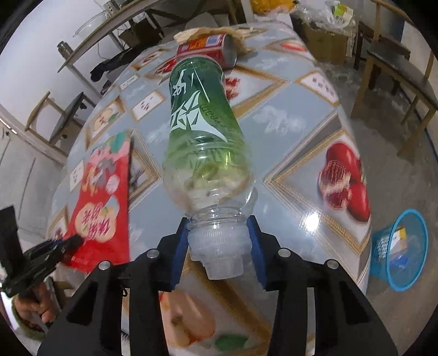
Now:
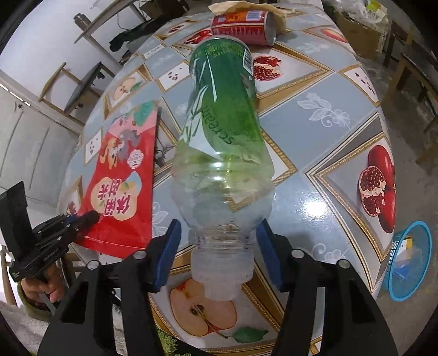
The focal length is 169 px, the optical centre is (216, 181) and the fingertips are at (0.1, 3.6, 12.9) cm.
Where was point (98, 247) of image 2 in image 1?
[83, 268]
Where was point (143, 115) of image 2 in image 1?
[118, 145]
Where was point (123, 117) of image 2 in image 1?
[100, 148]
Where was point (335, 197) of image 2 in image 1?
[294, 198]
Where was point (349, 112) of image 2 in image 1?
[304, 117]
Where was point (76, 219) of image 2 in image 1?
[62, 242]
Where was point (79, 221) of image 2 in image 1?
[65, 243]
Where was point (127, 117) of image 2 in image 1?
[104, 147]
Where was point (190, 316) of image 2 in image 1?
[170, 327]
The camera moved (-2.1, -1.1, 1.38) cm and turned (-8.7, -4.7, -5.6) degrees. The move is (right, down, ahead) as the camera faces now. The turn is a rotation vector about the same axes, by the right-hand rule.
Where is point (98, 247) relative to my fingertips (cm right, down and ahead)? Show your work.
Match in image 1: (83, 268)
Lens distortion: too large to triangulate
Depth by eye ≈ 16.4 cm
Right of the camera ≈ -15.2 cm
Down from the camera ≈ 8.6 cm
From the fingertips = (right, down, depth) - fingertips = (-15.2, 8.6, 16.4) - (0.1, 3.6, 12.9) = (-15.3, 5.0, 3.5) cm
Would the fingertips close on that exact spot? no
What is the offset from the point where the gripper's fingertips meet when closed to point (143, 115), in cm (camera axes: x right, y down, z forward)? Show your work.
Match in image 1: (118, 145)
Lens distortion: too large to triangulate
Depth by eye ≈ 20.3 cm
Right of the camera ≈ -10.0 cm
Down from the camera ≈ -9.0 cm
From the fingertips = (right, down, depth) - fingertips = (-10.0, -9.0, 20.3) - (0.1, 3.6, 12.9) = (-10.1, -12.6, 7.4) cm
Would the fingertips close on that exact spot? no
